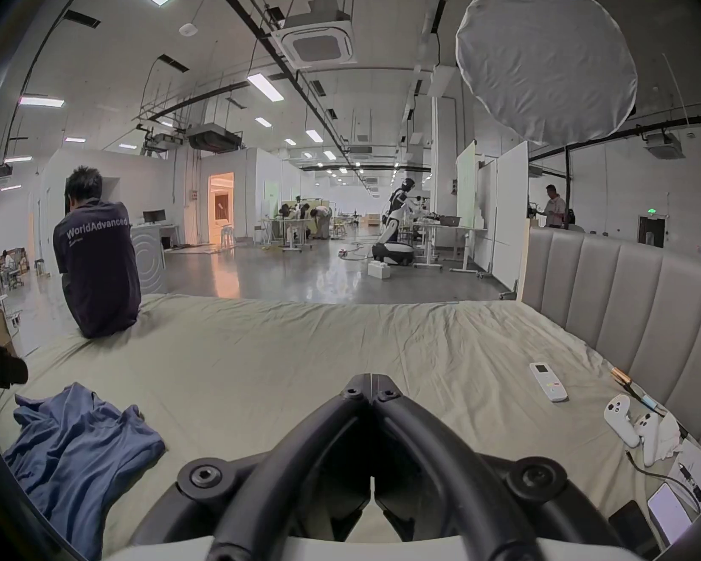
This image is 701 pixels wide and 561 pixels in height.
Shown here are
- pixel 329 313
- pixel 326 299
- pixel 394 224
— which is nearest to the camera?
pixel 329 313

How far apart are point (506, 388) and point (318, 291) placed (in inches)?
98.53

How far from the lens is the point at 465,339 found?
25.19 inches

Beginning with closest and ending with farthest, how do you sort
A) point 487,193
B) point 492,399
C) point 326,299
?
1. point 492,399
2. point 326,299
3. point 487,193

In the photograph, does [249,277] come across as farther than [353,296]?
Yes

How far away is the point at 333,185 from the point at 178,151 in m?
5.084

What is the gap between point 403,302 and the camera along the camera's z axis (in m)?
2.375

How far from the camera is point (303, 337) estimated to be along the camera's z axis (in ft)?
2.330

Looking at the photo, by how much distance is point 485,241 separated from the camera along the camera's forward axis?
9.918ft

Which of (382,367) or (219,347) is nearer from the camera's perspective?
(382,367)

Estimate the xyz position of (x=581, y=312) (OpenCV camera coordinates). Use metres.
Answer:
(0.700, 0.105, 0.499)

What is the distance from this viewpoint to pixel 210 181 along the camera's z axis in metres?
6.193

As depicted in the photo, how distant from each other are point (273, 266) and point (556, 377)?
428.3cm

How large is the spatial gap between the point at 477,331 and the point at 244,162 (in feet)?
24.428

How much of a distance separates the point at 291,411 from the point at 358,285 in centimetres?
256.6

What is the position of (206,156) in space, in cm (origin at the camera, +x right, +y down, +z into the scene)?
(-452.7, -370.7, 596.1)

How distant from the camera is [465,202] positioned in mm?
3511

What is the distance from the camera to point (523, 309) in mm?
766

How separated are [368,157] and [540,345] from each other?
713.1cm

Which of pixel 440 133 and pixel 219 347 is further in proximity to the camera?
pixel 440 133

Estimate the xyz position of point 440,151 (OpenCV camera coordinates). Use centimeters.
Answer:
(183.0, -270.9, 432.7)

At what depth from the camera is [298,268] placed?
3.952 meters

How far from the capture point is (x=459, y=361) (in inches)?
21.38
